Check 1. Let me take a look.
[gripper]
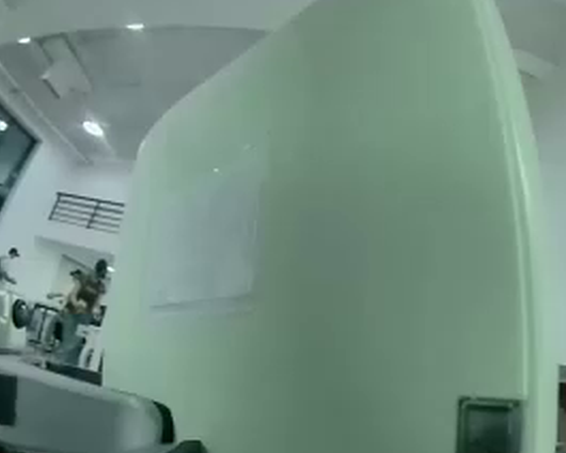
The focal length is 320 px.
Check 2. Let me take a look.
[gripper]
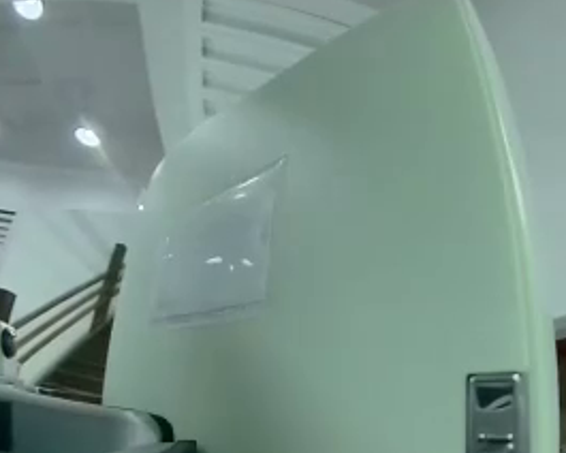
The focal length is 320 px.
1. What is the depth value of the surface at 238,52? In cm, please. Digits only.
204
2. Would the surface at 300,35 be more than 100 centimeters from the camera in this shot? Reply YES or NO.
YES
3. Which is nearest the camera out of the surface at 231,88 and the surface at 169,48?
surface at 169,48
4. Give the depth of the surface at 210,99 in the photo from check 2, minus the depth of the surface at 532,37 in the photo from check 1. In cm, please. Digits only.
116
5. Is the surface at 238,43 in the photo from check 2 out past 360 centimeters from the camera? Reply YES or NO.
NO
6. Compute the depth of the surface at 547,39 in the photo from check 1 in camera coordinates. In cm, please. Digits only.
124
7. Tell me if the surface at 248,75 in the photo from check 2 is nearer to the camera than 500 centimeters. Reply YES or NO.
YES
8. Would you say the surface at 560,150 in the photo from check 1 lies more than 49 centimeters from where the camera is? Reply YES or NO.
YES
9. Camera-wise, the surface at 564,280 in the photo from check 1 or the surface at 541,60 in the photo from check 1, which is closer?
surface at 564,280 in the photo from check 1
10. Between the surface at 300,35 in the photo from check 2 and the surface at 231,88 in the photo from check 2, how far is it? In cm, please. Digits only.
65
